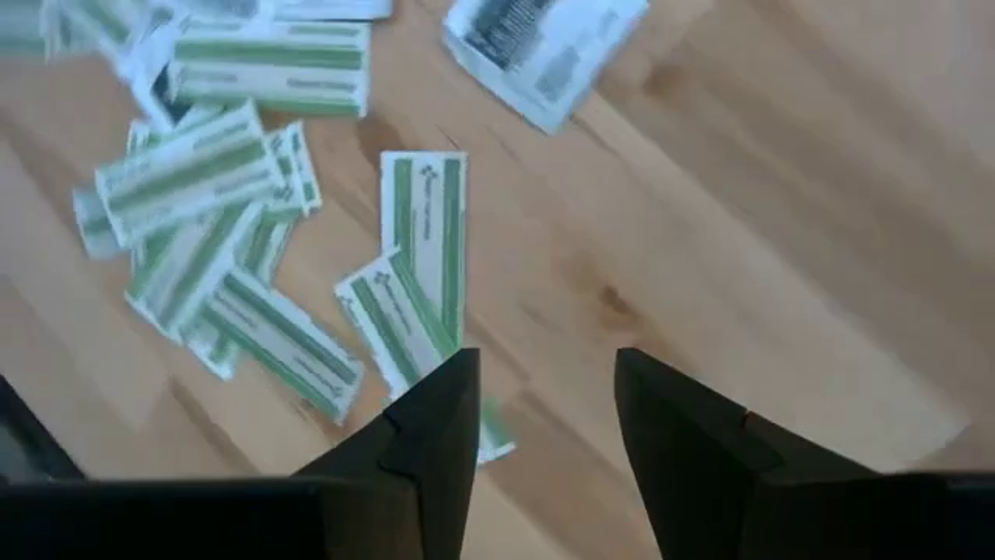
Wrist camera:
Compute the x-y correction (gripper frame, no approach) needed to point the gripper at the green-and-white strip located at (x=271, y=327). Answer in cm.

11.4 cm left and 4.1 cm down

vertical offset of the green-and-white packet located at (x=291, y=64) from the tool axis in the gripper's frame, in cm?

6.6 cm up

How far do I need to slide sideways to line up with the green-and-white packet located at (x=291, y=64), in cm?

9.5 cm left

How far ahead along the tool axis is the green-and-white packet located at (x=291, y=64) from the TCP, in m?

about 0.118 m

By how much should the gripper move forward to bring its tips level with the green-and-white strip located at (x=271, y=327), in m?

about 0.103 m

